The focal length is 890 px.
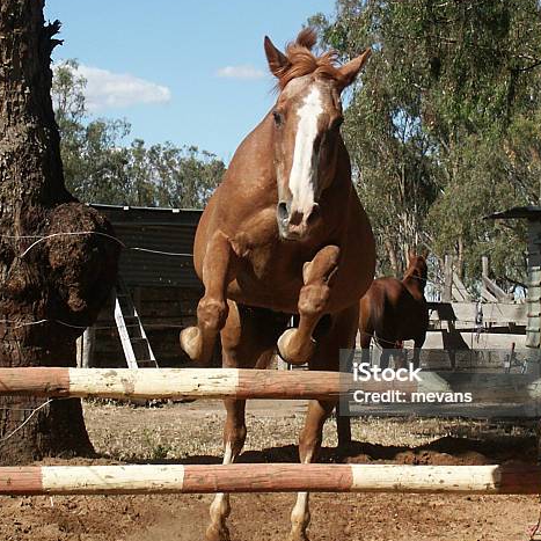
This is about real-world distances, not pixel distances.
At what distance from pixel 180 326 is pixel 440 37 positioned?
7.56m

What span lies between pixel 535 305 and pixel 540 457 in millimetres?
12032

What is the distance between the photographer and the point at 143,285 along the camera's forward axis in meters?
17.8

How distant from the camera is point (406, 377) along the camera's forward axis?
188 inches

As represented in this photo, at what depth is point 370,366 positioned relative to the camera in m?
4.90

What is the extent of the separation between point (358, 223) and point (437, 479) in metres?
2.30

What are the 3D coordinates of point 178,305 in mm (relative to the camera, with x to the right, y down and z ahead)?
(-1881, 714, 18408)

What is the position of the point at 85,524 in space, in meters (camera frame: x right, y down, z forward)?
(-1.33, 1.82, 6.44)

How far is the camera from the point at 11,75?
7880 millimetres

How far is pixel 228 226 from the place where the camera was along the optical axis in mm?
5410

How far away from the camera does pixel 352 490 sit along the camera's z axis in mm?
4228

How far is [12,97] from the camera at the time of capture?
25.8 ft

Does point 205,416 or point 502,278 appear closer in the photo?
point 205,416

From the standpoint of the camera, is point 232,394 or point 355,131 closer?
point 232,394

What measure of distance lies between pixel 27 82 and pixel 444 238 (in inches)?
1362

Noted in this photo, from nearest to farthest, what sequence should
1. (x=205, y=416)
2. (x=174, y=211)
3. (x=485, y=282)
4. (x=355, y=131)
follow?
(x=205, y=416), (x=174, y=211), (x=485, y=282), (x=355, y=131)

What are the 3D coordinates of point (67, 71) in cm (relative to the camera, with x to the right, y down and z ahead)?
(-1135, -1116, 5008)

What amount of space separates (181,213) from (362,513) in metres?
11.2

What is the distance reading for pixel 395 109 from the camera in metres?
32.5

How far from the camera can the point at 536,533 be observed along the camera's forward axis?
6.64 meters

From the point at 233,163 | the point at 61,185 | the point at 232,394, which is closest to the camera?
the point at 232,394

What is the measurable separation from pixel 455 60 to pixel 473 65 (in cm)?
34

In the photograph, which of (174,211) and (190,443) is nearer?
(190,443)
